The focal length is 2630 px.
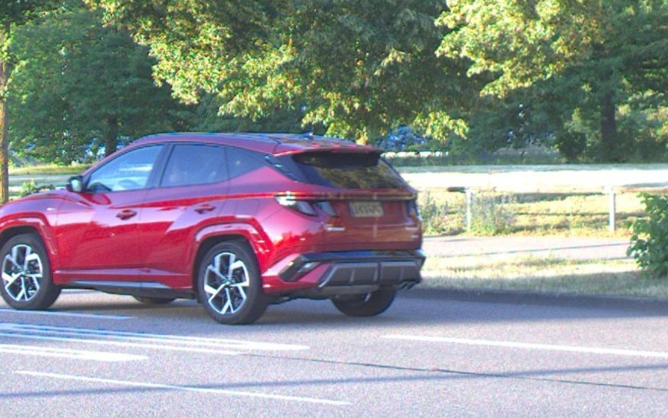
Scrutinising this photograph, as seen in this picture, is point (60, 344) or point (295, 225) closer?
point (60, 344)

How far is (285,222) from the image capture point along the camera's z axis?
22.2 m

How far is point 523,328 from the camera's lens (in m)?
22.4

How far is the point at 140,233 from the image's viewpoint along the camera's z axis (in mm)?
23470

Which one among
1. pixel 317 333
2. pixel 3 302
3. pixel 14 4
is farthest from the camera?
pixel 14 4

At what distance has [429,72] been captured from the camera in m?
39.7

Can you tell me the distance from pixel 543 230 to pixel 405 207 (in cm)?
1495

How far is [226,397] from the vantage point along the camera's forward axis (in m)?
15.9

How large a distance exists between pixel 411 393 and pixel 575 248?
1764 cm

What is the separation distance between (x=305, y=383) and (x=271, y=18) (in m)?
17.0

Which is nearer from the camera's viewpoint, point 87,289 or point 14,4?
point 87,289

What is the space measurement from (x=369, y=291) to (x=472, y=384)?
522 cm

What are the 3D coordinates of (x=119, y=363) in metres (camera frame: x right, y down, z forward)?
(-1.50, 1.07, 18.38)

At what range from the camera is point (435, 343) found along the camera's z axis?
2073 centimetres

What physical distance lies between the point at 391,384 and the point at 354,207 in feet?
16.8

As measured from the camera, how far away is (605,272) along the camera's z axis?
29.5m

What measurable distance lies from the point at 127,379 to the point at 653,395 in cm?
338

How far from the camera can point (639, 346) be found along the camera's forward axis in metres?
20.5

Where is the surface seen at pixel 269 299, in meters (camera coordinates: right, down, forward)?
(-0.55, 0.76, 22.38)

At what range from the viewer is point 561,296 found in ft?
84.2

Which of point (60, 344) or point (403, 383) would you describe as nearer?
point (403, 383)

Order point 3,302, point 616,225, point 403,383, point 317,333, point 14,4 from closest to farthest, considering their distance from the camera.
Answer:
1. point 403,383
2. point 317,333
3. point 3,302
4. point 14,4
5. point 616,225

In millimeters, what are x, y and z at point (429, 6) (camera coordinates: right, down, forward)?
(1371, -2888, 37877)
